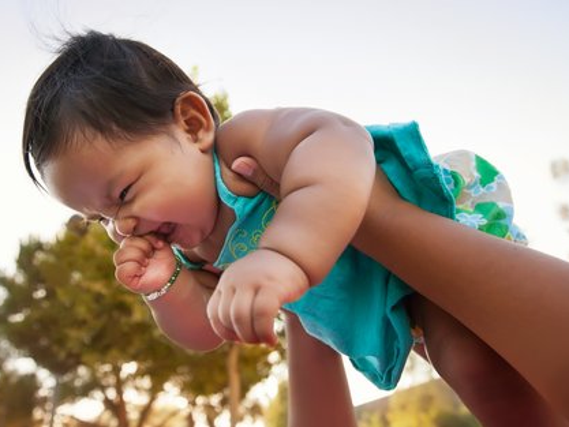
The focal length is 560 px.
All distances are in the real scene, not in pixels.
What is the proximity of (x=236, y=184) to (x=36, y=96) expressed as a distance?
0.65m

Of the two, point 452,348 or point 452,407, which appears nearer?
point 452,348

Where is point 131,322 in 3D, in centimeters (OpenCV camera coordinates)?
(-421, 301, 1522)

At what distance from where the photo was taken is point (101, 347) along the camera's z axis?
16.0 meters

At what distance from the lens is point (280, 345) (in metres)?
13.0

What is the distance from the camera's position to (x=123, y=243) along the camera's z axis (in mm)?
1510

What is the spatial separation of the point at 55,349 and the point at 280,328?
1009 cm

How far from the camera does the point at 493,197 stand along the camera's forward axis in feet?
5.34

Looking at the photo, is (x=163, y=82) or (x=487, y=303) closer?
(x=487, y=303)

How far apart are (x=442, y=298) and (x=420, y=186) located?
305 millimetres

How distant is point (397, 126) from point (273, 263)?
0.66 metres

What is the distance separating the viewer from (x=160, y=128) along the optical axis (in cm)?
148

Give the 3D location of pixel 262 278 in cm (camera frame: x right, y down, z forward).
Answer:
(-3, 10, 86)

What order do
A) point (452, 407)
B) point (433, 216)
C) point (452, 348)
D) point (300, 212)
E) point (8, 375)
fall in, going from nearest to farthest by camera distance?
point (300, 212) → point (433, 216) → point (452, 348) → point (452, 407) → point (8, 375)

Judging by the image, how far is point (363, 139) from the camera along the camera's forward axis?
3.98 feet

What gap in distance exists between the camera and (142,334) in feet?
50.8

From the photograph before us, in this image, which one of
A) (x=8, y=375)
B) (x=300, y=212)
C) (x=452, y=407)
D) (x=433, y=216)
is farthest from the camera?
(x=8, y=375)

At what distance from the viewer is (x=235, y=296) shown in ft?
2.76

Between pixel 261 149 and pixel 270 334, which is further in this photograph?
pixel 261 149

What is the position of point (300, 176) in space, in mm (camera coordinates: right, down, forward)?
(31, -72, 1096)

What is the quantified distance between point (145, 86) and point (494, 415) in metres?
1.22

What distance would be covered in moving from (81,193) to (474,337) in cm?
105

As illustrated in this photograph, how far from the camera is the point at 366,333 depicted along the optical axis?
148 cm
